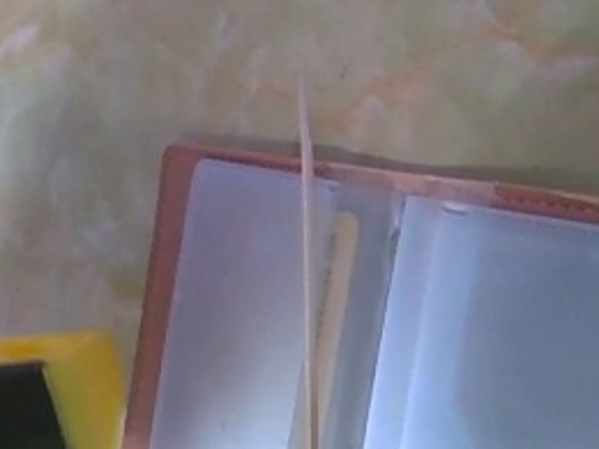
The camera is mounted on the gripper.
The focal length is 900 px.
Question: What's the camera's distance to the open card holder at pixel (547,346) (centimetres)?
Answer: Approximately 16.2 cm.

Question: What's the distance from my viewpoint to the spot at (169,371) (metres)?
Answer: Around 0.234 m.

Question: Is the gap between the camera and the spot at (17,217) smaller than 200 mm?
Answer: no

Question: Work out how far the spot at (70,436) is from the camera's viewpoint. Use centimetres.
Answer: 17.4 cm or so.

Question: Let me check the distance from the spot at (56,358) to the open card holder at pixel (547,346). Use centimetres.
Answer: Roughly 9.3 cm.

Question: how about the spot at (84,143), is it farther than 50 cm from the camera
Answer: no

